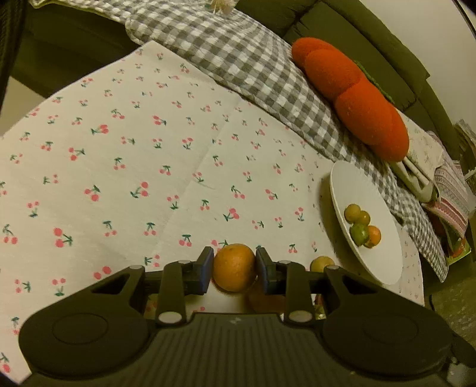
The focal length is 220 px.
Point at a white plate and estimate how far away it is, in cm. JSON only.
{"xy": [351, 186], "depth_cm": 33.9}
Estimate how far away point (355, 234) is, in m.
0.289
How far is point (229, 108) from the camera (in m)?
0.304
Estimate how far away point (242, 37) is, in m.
0.324
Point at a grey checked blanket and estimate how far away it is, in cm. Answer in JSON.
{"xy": [235, 50], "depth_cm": 30.7}
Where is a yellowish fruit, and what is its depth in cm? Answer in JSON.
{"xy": [235, 262], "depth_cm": 14.9}
